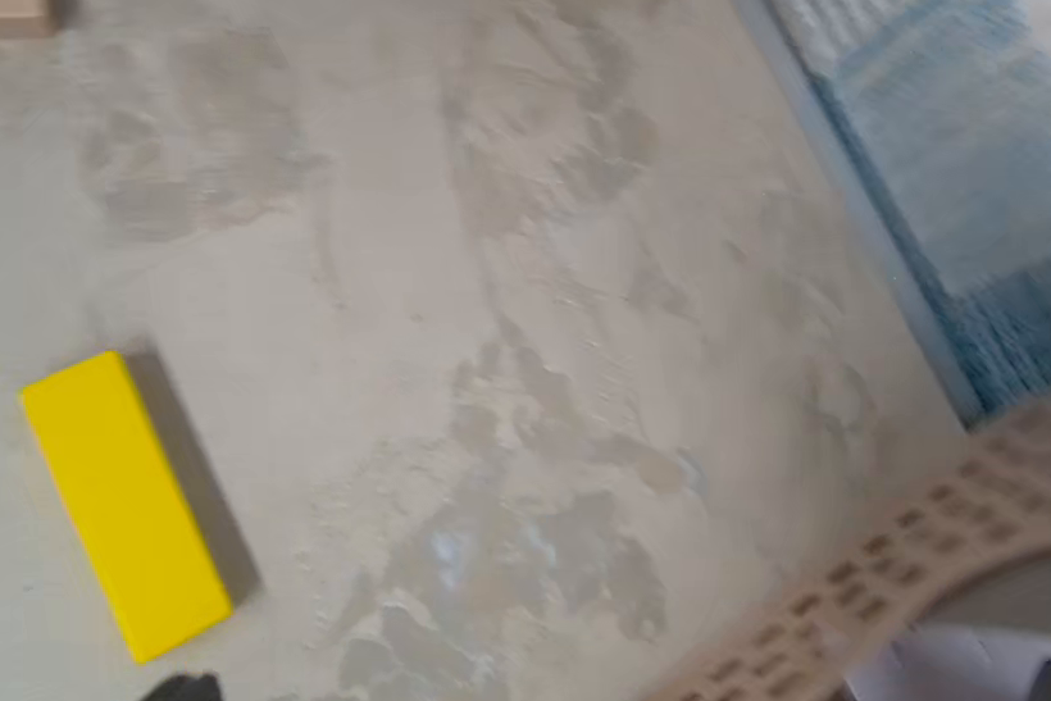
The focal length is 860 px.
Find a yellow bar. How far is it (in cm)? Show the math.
Location: (87, 413)
Edge pixels: (67, 369), (186, 639)
Size in the image = √((186 − 67)² + (639 − 369)²) = 295 px
Real size ≈ 9.0 cm
Distance = focal length × real size / size in the image = 860 × 9.0 / 295 = 26.2 cm
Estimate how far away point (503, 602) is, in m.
0.325
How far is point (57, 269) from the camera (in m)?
0.303
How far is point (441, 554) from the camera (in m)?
0.321
